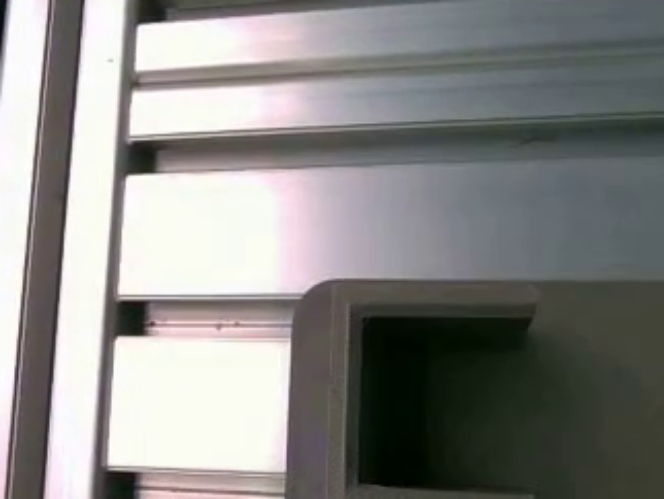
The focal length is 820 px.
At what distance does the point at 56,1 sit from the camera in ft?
0.594

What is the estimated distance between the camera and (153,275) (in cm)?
17.1

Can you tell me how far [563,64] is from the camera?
17.8cm

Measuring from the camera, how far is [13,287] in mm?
174

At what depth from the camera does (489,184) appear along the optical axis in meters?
0.172

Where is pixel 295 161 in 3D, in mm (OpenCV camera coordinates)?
(-8, -19, 178)

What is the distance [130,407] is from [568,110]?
11.0cm

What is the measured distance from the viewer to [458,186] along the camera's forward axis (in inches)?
6.77

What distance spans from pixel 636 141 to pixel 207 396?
0.339 ft

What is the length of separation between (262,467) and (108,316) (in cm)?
4.6

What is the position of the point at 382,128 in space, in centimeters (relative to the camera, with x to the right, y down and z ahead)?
(1.0, -2.5, 17.5)

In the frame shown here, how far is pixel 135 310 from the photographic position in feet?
0.576

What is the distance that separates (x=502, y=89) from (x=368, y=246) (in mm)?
44

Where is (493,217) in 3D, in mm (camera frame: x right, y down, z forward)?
(33, -6, 170)

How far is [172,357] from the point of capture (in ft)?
0.550

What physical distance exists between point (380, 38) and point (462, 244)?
4.8 cm

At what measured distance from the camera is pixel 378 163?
0.176 m
